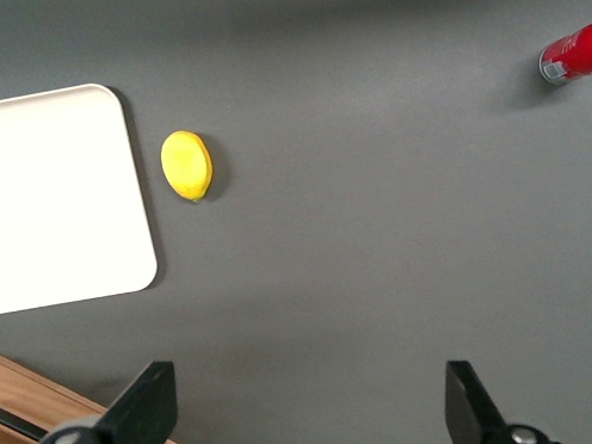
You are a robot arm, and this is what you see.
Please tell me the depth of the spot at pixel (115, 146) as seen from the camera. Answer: 0.606 m
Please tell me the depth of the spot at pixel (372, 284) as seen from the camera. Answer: 0.610 m
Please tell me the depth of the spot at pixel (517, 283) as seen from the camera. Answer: 0.594 m
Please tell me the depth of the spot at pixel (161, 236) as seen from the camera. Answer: 0.621 m
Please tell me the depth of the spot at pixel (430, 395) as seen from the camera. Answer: 0.626 m
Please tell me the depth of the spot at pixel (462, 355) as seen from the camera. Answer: 0.615 m
